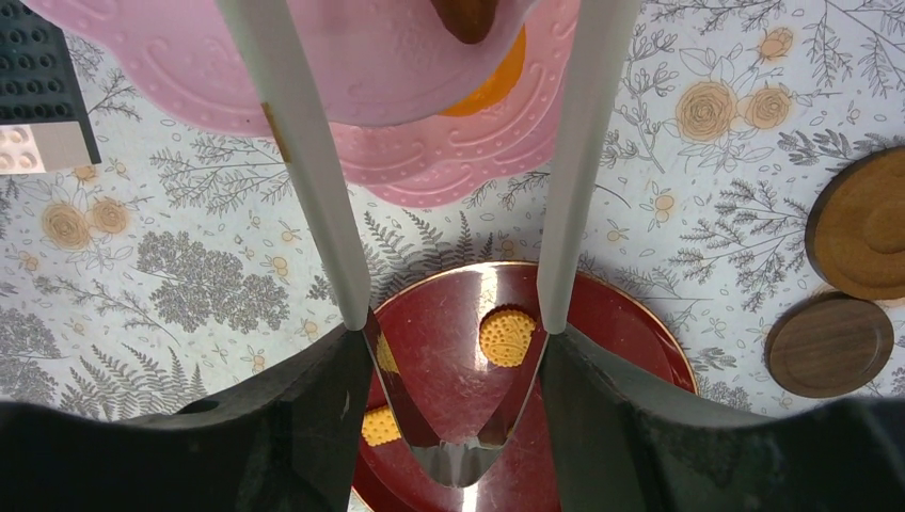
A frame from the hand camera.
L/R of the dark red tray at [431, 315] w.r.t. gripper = left
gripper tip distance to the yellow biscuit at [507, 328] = 0.215 metres
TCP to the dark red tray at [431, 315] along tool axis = 0.122 metres
